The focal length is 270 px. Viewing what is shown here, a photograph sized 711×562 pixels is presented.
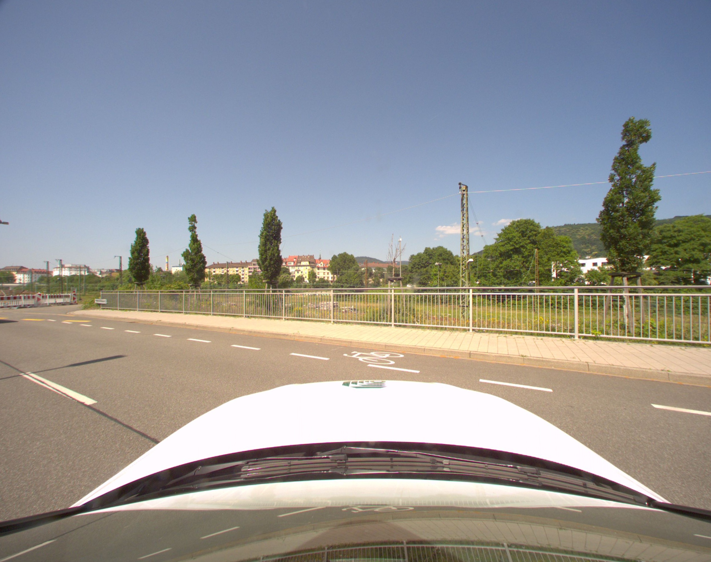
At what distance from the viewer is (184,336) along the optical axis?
856 centimetres

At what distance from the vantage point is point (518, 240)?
2940 inches

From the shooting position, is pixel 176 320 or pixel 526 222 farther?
pixel 526 222

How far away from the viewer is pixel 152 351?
21.9ft

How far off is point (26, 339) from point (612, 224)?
18.2 meters

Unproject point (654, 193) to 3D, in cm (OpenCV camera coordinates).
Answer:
(801, -230, 724)

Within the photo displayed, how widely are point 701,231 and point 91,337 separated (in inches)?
3749

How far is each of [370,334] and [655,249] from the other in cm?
8630

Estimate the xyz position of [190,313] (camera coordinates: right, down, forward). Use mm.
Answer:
(-9756, 1942, 15244)

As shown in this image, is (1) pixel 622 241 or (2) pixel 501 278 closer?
(1) pixel 622 241

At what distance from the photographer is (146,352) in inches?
257

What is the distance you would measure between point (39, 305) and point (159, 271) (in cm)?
999

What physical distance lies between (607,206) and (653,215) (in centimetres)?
96

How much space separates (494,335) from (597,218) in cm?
492

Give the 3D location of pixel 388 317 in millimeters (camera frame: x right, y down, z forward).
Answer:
(1112, 1499, 10708)

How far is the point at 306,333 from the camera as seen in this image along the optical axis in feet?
27.0

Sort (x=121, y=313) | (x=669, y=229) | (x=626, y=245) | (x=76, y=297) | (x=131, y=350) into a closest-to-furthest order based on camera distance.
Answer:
(x=131, y=350)
(x=626, y=245)
(x=121, y=313)
(x=76, y=297)
(x=669, y=229)

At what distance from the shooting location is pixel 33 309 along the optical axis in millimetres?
21329

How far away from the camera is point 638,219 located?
7180 mm

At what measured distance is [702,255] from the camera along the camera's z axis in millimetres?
54434

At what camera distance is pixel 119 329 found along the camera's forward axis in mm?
10293

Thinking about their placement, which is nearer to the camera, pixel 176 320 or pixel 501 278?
pixel 176 320

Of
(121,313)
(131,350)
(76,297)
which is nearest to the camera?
(131,350)
